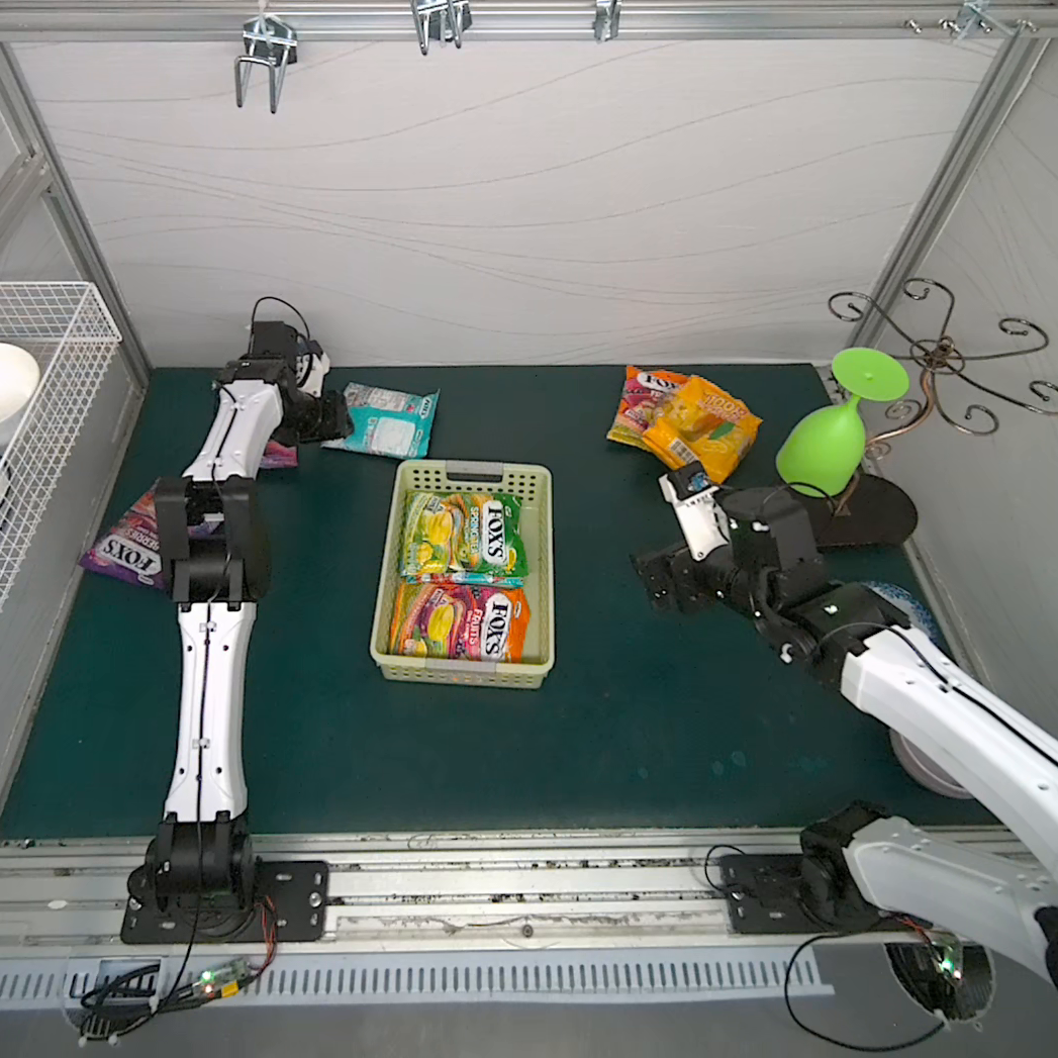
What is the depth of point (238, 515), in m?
0.674
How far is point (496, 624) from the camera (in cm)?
92.5
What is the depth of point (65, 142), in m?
0.958
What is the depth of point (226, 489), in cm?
70.0
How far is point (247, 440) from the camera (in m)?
0.774
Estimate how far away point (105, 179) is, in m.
1.001
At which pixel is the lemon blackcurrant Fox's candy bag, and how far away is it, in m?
(477, 621), 0.930 m
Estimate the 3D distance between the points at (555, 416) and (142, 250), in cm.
67.1
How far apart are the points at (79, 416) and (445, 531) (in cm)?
46.1
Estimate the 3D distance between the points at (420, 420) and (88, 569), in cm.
50.9
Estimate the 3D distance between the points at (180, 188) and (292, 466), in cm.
41.6
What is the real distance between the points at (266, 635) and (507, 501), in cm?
40.6
